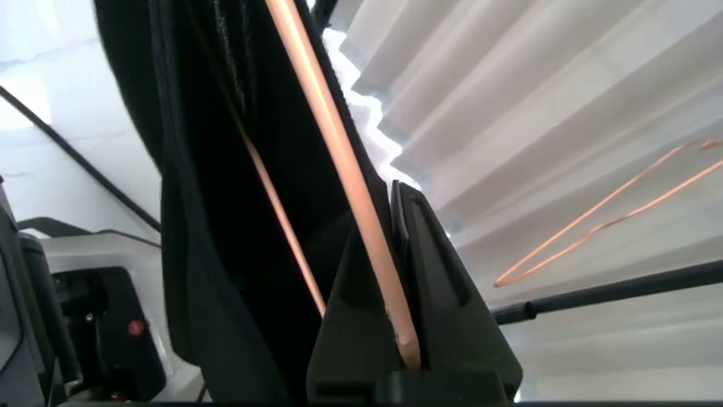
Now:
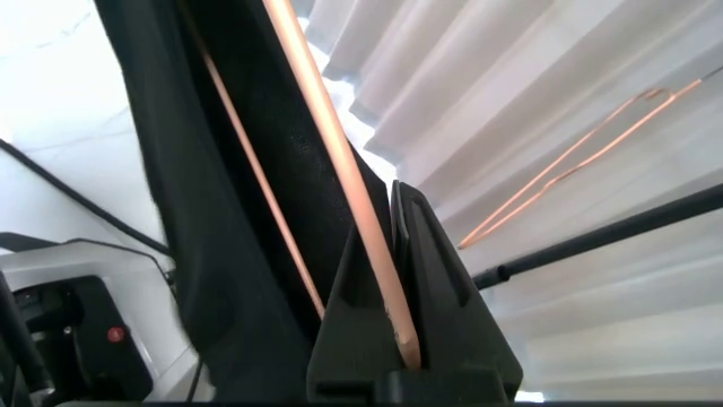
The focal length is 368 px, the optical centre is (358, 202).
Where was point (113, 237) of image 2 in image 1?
[140, 231]
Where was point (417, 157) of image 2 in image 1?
[443, 178]
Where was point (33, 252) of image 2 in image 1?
[67, 239]
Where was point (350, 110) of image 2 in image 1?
[378, 126]
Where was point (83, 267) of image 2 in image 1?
[111, 258]
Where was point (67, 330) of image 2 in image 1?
[89, 317]
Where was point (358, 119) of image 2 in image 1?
[386, 136]
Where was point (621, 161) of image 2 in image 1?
[657, 204]
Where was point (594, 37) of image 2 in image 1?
[639, 77]
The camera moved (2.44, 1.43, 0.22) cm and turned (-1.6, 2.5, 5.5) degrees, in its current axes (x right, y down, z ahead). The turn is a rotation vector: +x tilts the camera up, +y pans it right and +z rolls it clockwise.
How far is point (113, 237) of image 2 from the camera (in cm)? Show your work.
In image 1: (140, 231)
Lens distortion: small
Corrected for the turn = (140, 231) rotated by (1.6, -2.5, -5.5) degrees = (122, 243)
Parallax in x = 122 - 113 = 9 px, too small to triangulate
Estimated depth ≈ 94.5 cm
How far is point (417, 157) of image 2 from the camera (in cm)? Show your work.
In image 1: (443, 178)
Lens distortion: small
Corrected for the turn = (443, 178) rotated by (1.6, -2.5, -5.5) degrees = (423, 161)
Parallax in x = 423 - 417 = 6 px, too small to triangulate
Estimated depth ≈ 134.9 cm
